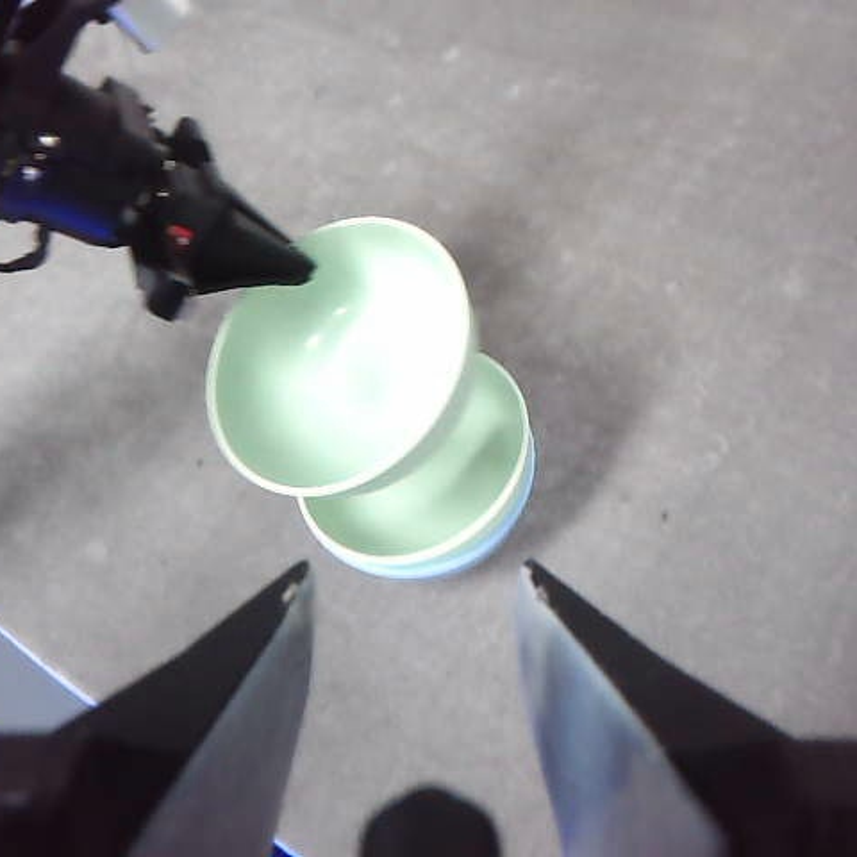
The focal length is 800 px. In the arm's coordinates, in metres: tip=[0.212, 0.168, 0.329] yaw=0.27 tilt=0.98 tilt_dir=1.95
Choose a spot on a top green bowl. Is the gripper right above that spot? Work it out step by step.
Top green bowl: at (334, 370)
Where the gripper would land: (511, 844)
Gap right in the picture ≈ -0.073 m
Gap up in the picture ≈ 0.207 m
Picture right, in the arm's axes = (cos(yaw), sin(yaw)) = (cos(0.27), sin(0.27)) = (0.964, 0.267)
Picture up, in the arm's axes = (-sin(yaw), cos(yaw)) = (-0.267, 0.964)
Move = gap right × picture right + gap up × picture up = -0.073 × (0.964, 0.267) + 0.207 × (-0.267, 0.964) = (-0.126, 0.180) m
Goal = tip + move = (0.212, 0.168) + (-0.126, 0.180) = (0.086, 0.348) m
Length of the move = √((-0.126)² + 0.180²) = 0.220 m
Lined up (within 0.02 m)? 0.220 ≥ 0.02, so no
